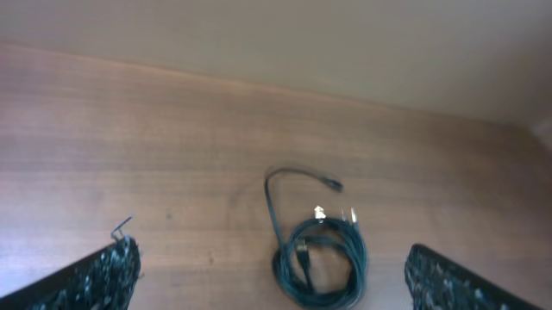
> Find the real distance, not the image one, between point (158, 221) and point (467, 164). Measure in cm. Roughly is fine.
66 cm
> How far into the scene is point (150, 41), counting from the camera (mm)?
505 mm
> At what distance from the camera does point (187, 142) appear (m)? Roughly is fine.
0.45 m
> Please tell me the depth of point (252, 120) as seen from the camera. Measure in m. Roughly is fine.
0.52 m
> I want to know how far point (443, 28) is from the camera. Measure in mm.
556 mm
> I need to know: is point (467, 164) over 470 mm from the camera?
yes
